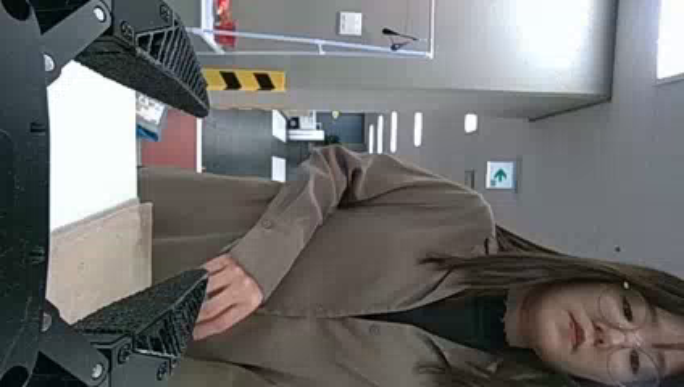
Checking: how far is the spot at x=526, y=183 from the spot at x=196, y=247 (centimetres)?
Around 293.6 cm.
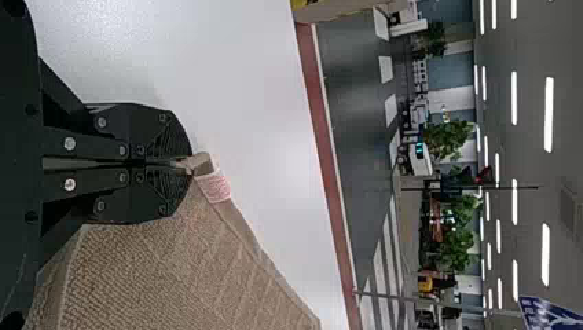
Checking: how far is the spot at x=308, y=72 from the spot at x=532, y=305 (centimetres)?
Around 284.2 cm.
